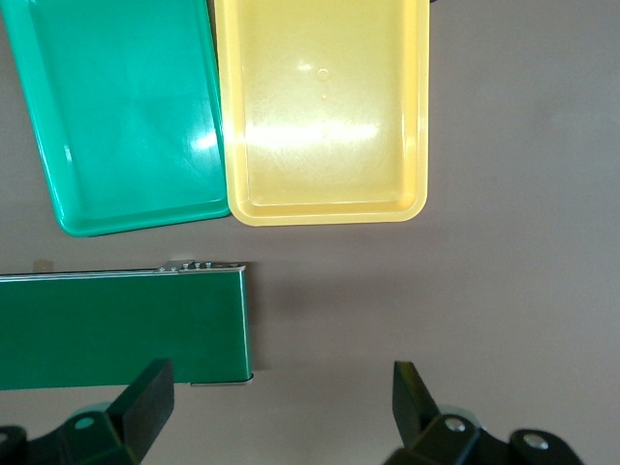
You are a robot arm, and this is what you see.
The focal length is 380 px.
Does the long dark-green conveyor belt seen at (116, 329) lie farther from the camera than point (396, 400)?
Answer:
Yes.
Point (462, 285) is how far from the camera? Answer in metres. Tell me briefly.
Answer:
Point (462, 285) sits 0.543 metres from the camera.
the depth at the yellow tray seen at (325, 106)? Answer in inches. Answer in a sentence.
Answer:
The yellow tray seen at (325, 106) has a depth from the camera of 19.8 inches.
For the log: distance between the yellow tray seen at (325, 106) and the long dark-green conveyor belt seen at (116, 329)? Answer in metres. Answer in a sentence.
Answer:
Taking depth into account, the yellow tray seen at (325, 106) and the long dark-green conveyor belt seen at (116, 329) are 0.402 metres apart.
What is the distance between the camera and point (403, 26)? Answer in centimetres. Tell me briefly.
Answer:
From the lens, point (403, 26) is about 48.5 centimetres away.
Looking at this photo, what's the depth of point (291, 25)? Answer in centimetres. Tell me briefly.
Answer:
The distance from the camera to point (291, 25) is 48.6 centimetres.
